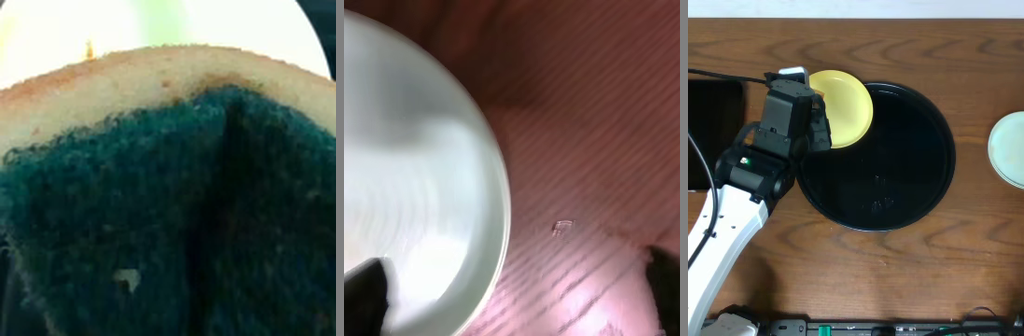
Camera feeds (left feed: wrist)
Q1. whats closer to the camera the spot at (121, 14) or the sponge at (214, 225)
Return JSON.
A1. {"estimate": "sponge at (214, 225)"}

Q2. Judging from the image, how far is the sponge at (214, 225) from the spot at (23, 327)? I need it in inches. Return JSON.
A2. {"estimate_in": 9.7}

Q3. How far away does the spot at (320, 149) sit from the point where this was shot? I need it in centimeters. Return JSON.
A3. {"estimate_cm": 6.7}

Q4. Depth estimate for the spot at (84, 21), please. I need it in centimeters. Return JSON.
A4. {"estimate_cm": 30.6}

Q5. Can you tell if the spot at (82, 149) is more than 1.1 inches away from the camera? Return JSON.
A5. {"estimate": true}

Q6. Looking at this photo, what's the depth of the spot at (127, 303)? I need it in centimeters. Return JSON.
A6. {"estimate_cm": 7.3}

